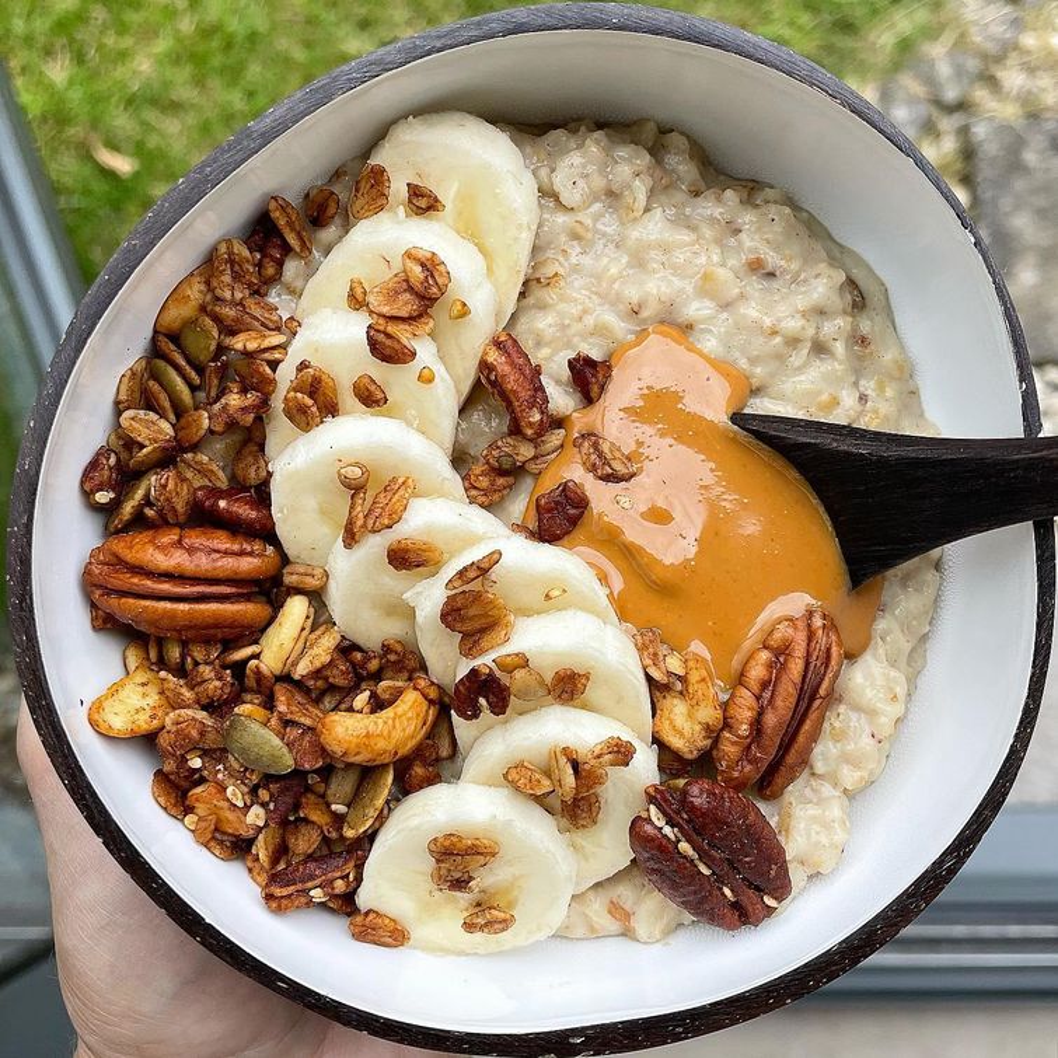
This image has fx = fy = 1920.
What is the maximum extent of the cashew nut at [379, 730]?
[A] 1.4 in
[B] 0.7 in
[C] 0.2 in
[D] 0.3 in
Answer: [B]
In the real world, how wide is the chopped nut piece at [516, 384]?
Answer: 0.3 in.
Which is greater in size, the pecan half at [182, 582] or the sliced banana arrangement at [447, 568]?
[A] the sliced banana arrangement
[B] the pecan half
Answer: [A]
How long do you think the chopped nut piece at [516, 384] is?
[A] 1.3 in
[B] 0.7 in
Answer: [B]
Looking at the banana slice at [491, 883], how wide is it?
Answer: 1.3 in.
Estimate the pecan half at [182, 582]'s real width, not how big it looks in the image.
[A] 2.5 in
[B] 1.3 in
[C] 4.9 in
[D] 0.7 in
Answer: [D]
